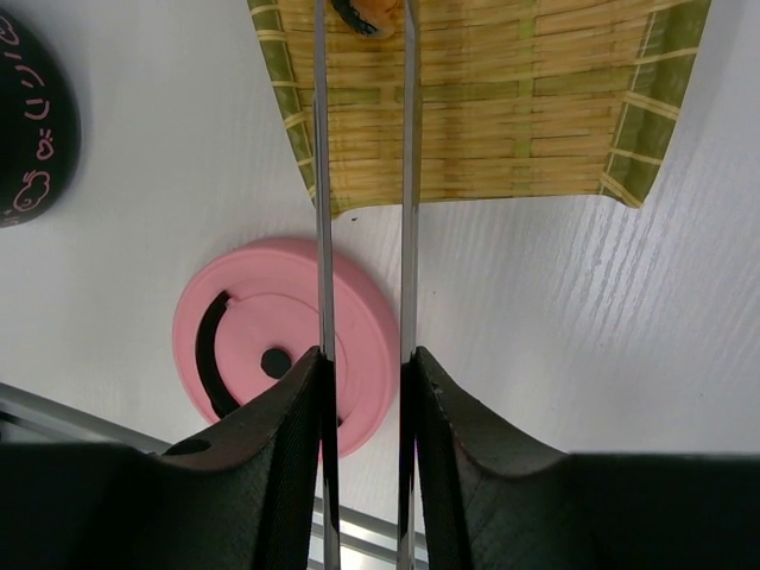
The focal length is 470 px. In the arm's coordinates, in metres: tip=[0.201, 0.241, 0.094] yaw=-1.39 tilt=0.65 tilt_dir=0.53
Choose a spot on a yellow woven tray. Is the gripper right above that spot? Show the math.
Yellow woven tray: pixel (552, 97)
Going straight down, the gripper lands at: (412, 290)
Error right in the image ≈ 0.053 m
Error up in the image ≈ 0.083 m
Image right, in the arm's axes = (cos(yaw), sin(yaw)) = (cos(-1.39), sin(-1.39)) = (0.180, -0.984)
Image up, in the arm's axes = (-sin(yaw), cos(yaw)) = (0.984, 0.180)
Move = error right · image right + error up · image up = 0.053 · (0.180, -0.984) + 0.083 · (0.984, 0.180) = (0.091, -0.037) m
Target = tip + move = (0.201, 0.241) + (0.091, -0.037) = (0.292, 0.204) m
Distance to move = √(0.091² + (-0.037)²) = 0.098 m
Lined up (within 0.02 m)? 0.098 ≥ 0.02, so no
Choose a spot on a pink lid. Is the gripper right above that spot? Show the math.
Pink lid: pixel (267, 278)
Going straight down, the gripper lands at: (412, 290)
Error right in the image ≈ -0.069 m
Error up in the image ≈ 0.005 m
Image right, in the arm's axes = (cos(yaw), sin(yaw)) = (cos(-1.39), sin(-1.39)) = (0.180, -0.984)
Image up, in the arm's axes = (-sin(yaw), cos(yaw)) = (0.984, 0.180)
Move = error right · image right + error up · image up = -0.069 · (0.180, -0.984) + 0.005 · (0.984, 0.180) = (-0.008, 0.069) m
Target = tip + move = (0.201, 0.241) + (-0.008, 0.069) = (0.193, 0.310) m
Distance to move = √((-0.008)² + 0.069²) = 0.069 m
Lined up (within 0.02 m)? 0.069 ≥ 0.02, so no
